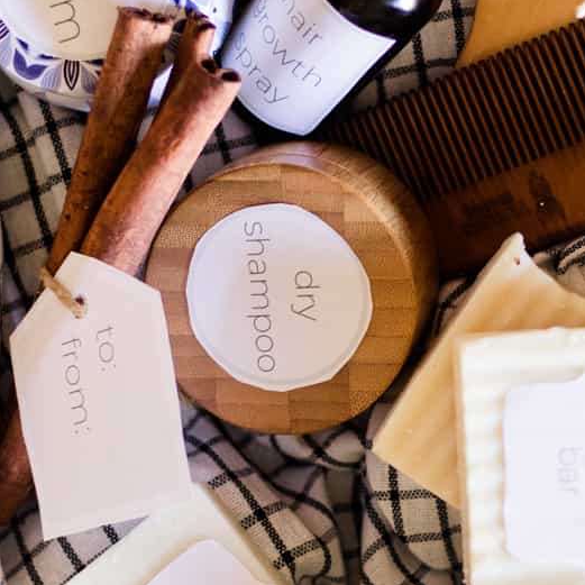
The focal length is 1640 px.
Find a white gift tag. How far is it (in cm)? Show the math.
Location: (100, 401)
Endpoints: (82, 255), (109, 522)
Apparent size = √((109 - 82)² + (522 - 255)²) = 268 px
Actual size ≈ 7.4 cm
Depth = focal length × actual size / apparent size = 1640 × 7.4 / 268 = 45.3 cm
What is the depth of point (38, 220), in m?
0.497
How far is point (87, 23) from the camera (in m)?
0.453
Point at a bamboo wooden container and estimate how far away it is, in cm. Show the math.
Location: (368, 243)
Endpoints: (220, 416), (371, 160)
Apparent size = √((371 - 220)² + (416 - 160)²) = 297 px
Actual size ≈ 8.1 cm
Depth = focal length × actual size / apparent size = 1640 × 8.1 / 297 = 44.7 cm
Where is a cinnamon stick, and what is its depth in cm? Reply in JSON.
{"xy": [85, 197], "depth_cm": 46.2}
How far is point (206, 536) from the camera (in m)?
0.466
